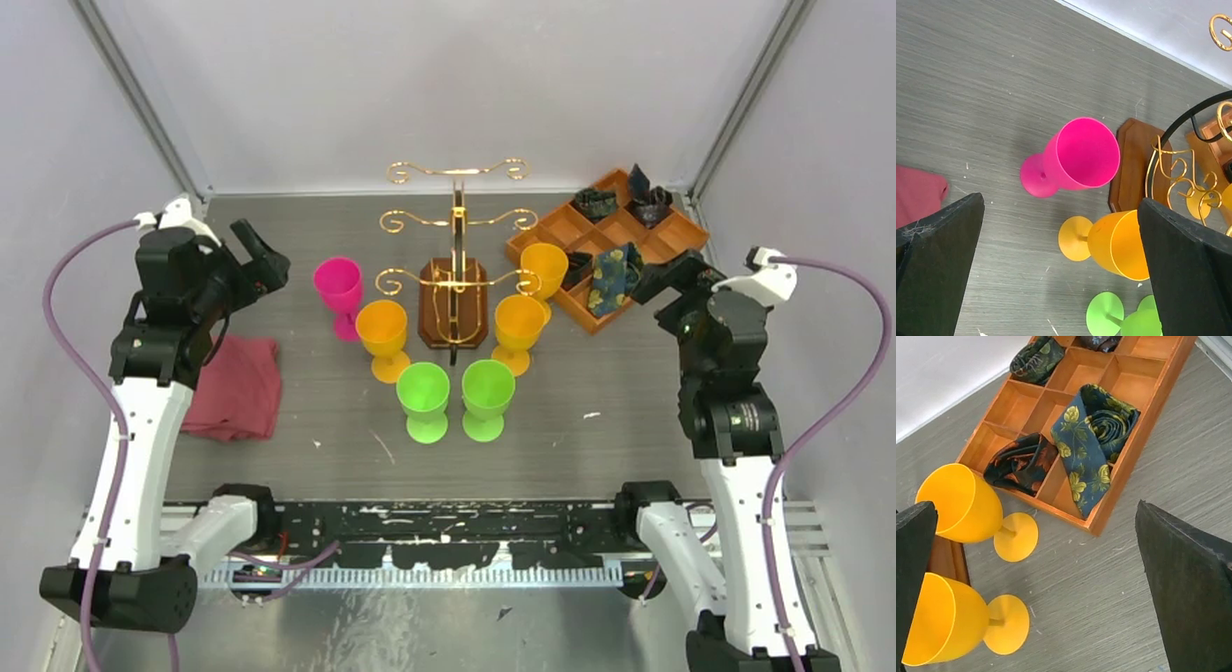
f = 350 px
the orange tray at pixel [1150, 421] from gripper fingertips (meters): 0.37
